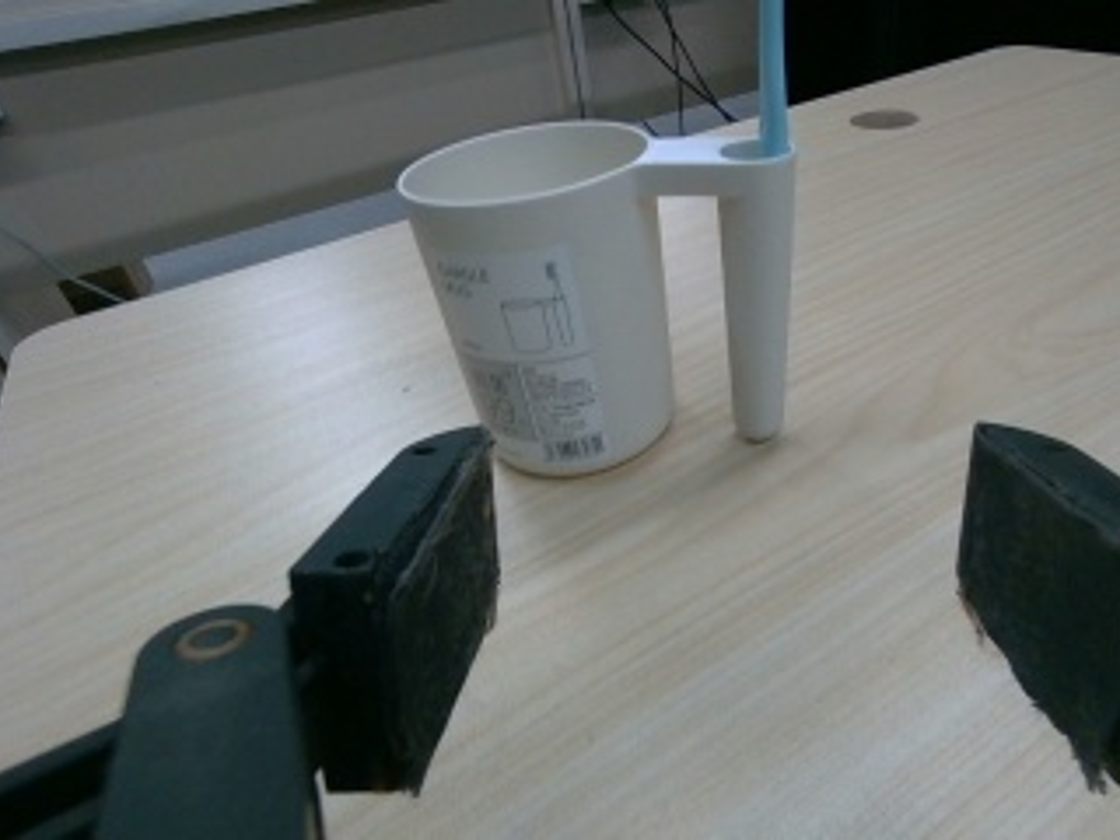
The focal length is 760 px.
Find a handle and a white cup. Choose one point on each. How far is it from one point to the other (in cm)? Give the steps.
Handle: pixel (694, 166), depth ≈ 19.7 cm
White cup: pixel (530, 201), depth ≈ 18.9 cm
Offset across the image ≈ 4.3 cm
Depth offset = 19.7 - 18.9 = 0.8 cm
Distance = sqrt(offset across the image^2 + depth offset^2) = sqrt(4.3^2 + 0.8^2) = 4.4 cm
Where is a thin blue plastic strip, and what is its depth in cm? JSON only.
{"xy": [771, 64], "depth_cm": 19.5}
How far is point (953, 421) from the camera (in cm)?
25.5
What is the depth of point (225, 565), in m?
0.227
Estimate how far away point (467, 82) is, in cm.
149.4
